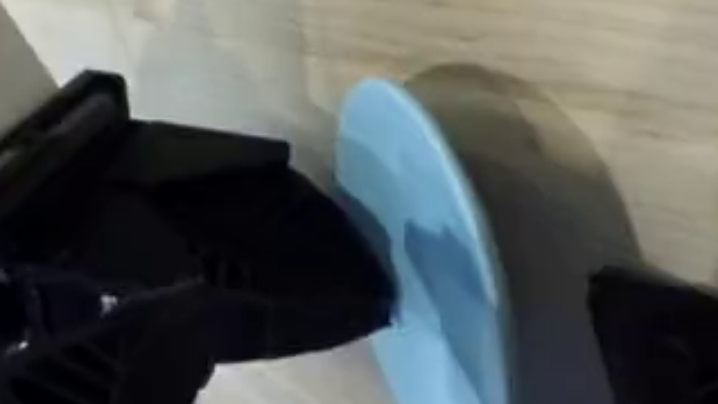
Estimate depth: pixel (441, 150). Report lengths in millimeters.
186 mm or so.
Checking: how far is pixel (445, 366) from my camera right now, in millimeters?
It's 223 mm away.
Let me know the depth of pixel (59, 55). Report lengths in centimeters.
Depth: 48.5 cm.
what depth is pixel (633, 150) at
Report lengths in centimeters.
The camera is 18.7 cm from pixel (633, 150).
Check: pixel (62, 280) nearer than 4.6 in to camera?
no
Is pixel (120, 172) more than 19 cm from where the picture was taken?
yes
